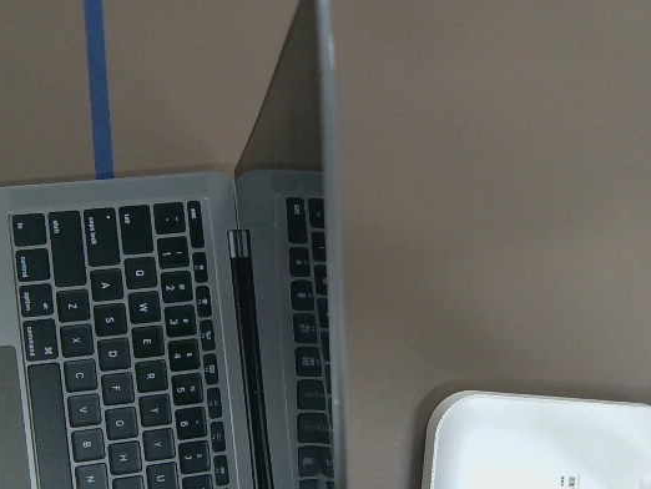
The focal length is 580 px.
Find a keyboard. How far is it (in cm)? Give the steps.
Location: (126, 392)
Opposite edges: (32, 417), (223, 395)
Size in pixels = sqrt((223 - 32)^2 + (417 - 395)^2) = 192 px
Physical size: about 10.2 cm
Distance from the camera = focal length * physical size / size in pixels = 580 * 10.2 / 192 = 30.8 cm
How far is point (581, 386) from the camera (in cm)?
36.0
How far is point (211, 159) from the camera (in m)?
0.327
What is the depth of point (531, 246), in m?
0.355
